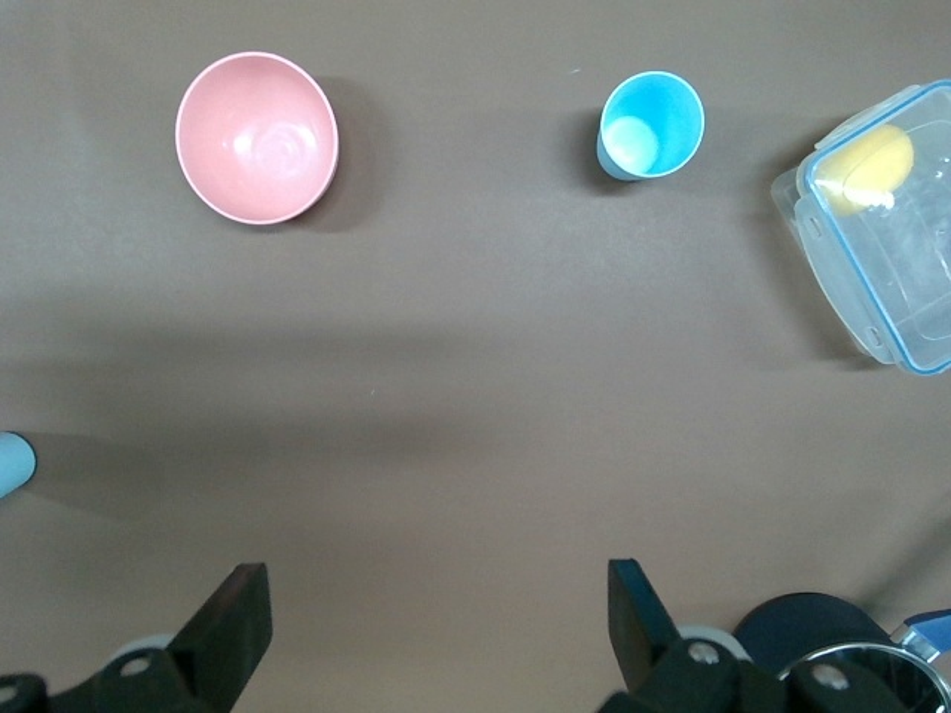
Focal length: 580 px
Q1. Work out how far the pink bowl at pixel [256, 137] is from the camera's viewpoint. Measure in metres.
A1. 0.498 m.

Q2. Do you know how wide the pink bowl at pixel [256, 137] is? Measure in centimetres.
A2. 13.2 cm.

